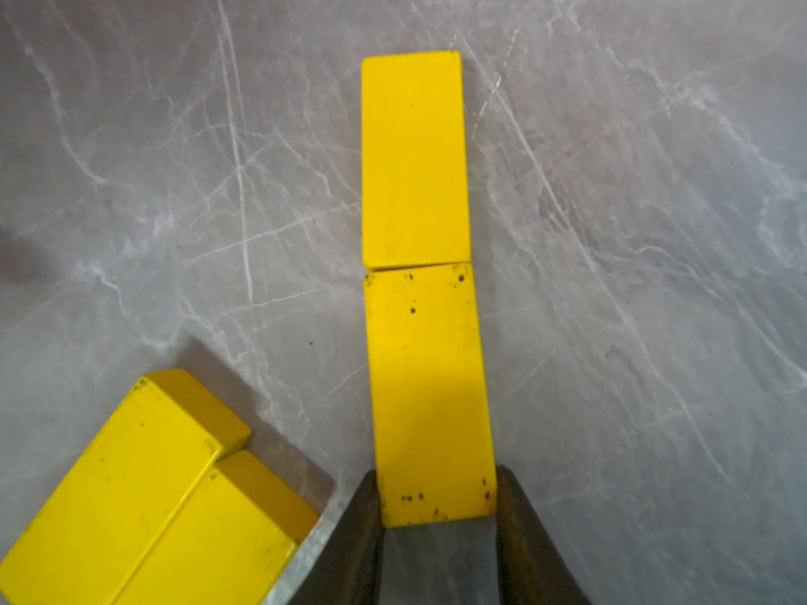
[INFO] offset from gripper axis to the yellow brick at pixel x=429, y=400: 4 millimeters to the left and 23 millimeters up
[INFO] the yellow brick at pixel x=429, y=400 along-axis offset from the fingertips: 8 millimeters
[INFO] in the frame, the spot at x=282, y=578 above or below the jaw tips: below
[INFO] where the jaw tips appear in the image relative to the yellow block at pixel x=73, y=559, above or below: above
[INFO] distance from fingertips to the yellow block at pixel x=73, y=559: 97 millimeters
